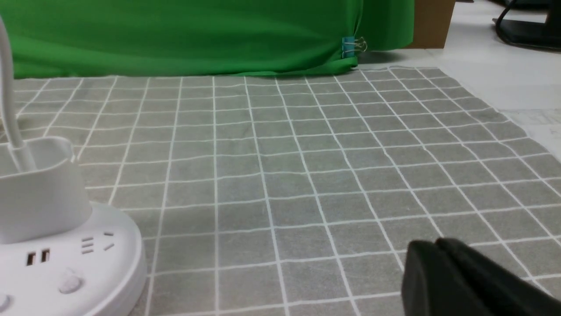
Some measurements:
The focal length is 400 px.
From the lens, the surface at (147, 51) is about 58.9 cm away.
The surface at (200, 248) lies at a distance from the surface at (434, 233) of about 20.1 cm.
The z-distance from the camera to the surface at (293, 283) is 29.5 cm.
Comparing the surface at (434, 233) with the surface at (252, 119), the object at greater depth is the surface at (252, 119).
The distance between the lens and the surface at (513, 62) is 72.8 cm.
Between the surface at (147, 51) and the surface at (293, 283), the distance is 43.9 cm.
The distance from the camera to the surface at (200, 248) is 31.8 cm.
From the look of it, the surface at (410, 224) is 35.5 cm from the camera.
